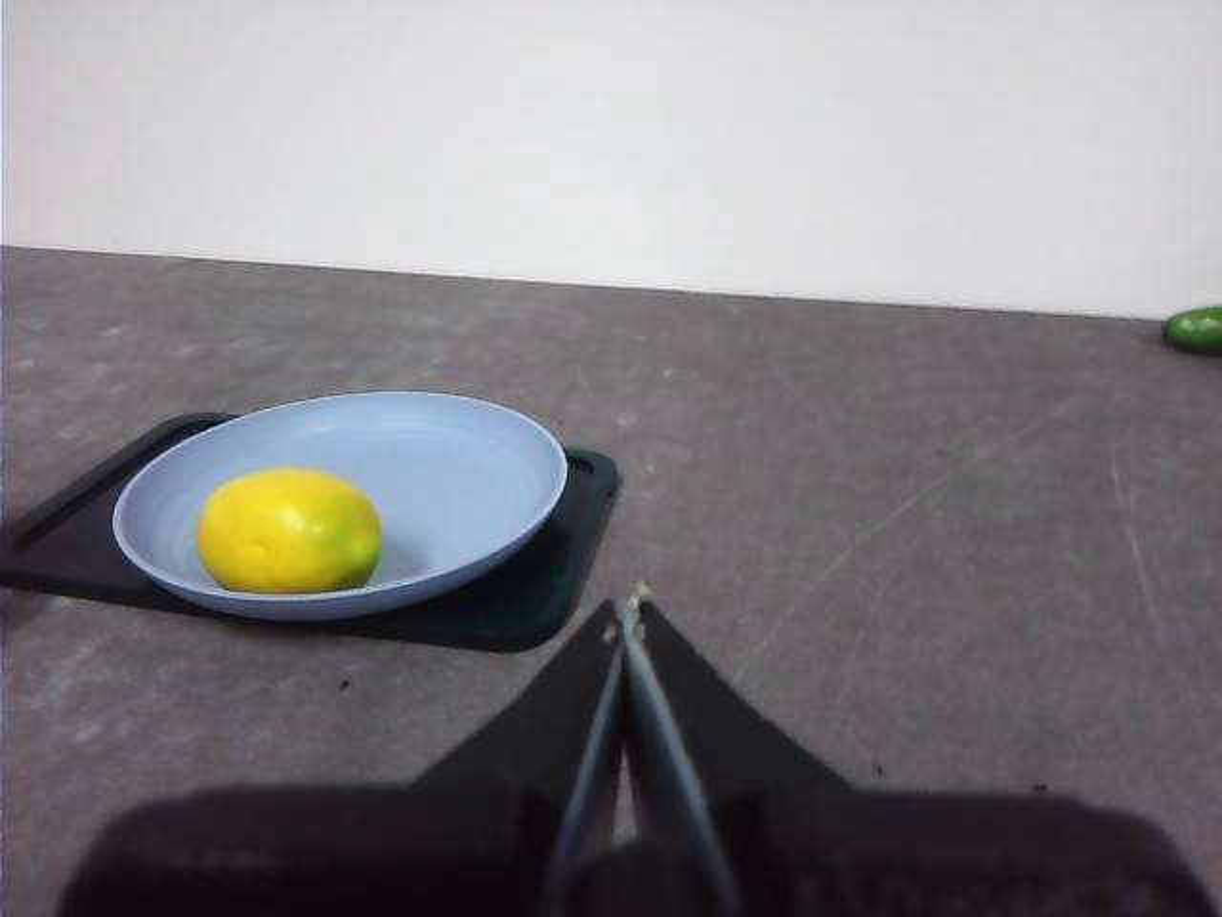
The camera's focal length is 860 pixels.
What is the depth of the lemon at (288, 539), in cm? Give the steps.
Actual size ~ 4.9 cm
Opposite edges: (288, 469), (288, 591)
Size in the image = 591 - 469 = 122 px
Distance = focal length * actual size / size in the image = 860 * 4.9 / 122 = 34.5 cm
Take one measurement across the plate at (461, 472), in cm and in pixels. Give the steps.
Actual size ~ 19.0 cm
Opposite edges: (120, 546), (565, 465)
Size in the image = sqrt((565 - 120)**2 + (546 - 465)**2) = 452 px
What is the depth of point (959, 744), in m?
0.31
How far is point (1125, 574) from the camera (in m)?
0.40
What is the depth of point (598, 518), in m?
0.42
